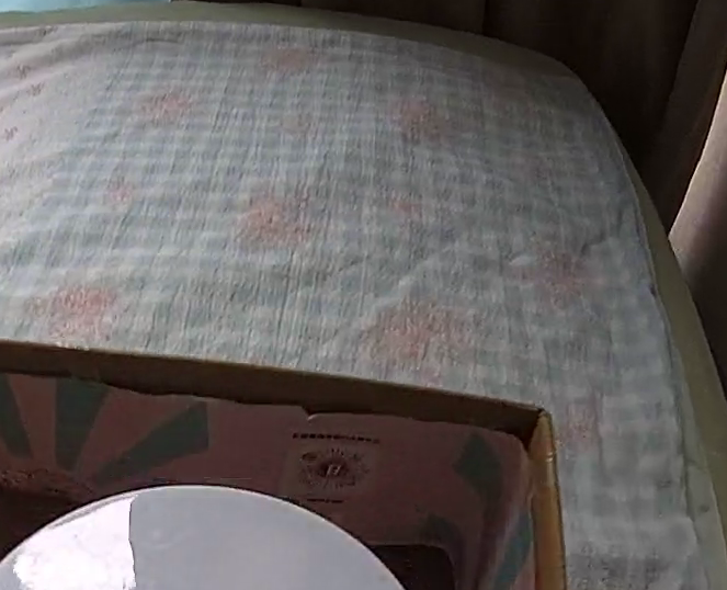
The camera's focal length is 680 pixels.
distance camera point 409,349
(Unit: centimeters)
About 33.1 cm.
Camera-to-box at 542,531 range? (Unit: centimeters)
About 16.5 cm.
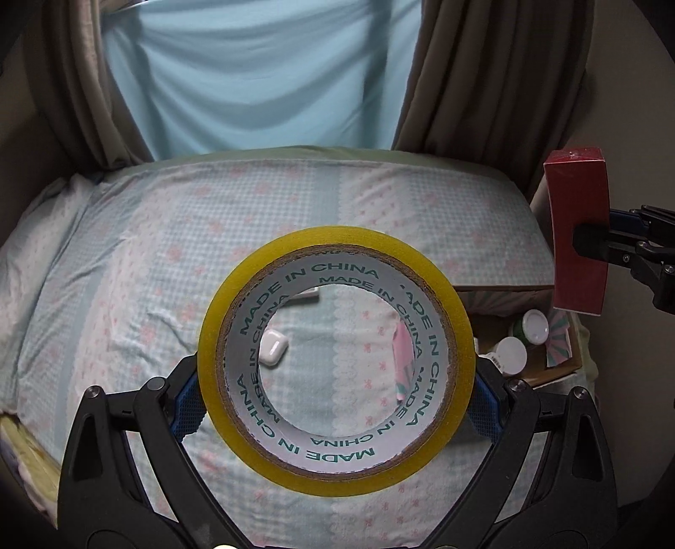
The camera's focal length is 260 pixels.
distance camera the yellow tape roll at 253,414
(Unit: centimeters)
About 8.0 cm.
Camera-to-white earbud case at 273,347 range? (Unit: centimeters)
About 39.2 cm.
